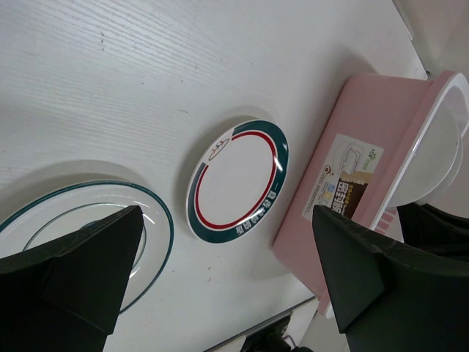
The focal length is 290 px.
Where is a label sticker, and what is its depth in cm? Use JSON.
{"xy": [352, 159], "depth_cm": 43.7}
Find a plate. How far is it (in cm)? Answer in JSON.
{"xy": [238, 176], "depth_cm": 38.1}
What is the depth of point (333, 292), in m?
0.120
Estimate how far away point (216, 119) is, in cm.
32.1
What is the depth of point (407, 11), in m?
0.511
